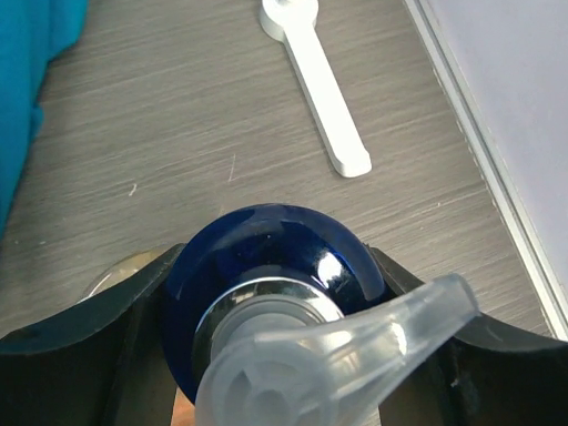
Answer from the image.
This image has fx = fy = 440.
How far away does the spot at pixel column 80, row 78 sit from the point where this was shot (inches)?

Approximately 16.2 inches.

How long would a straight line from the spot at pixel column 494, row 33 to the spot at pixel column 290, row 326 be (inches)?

Approximately 17.5 inches.

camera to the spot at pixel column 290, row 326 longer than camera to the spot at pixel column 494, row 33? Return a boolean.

False

